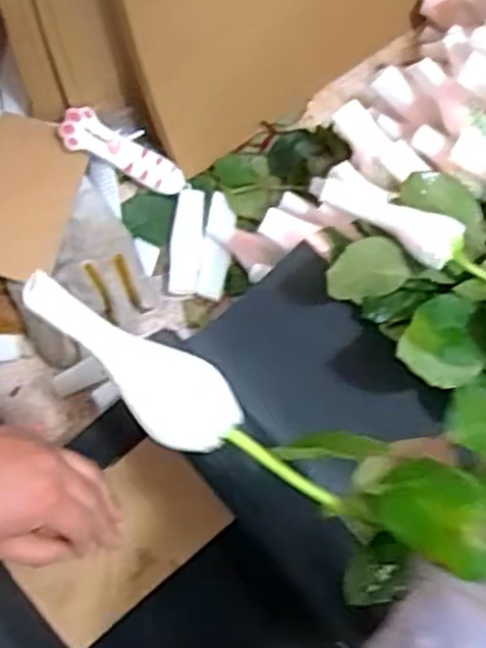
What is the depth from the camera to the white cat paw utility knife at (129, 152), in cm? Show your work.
Edges: (63, 116), (179, 193)
Physical size parallel to the image plane ≈ 11.6 cm
Size in pixels = sqrt((179 - 63)^2 + (193 - 116)^2) = 139 px
Focal length ≈ 760 px
Depth = focal length * physical size / size in pixels = 760 * 11.6 / 139 = 63.4 cm
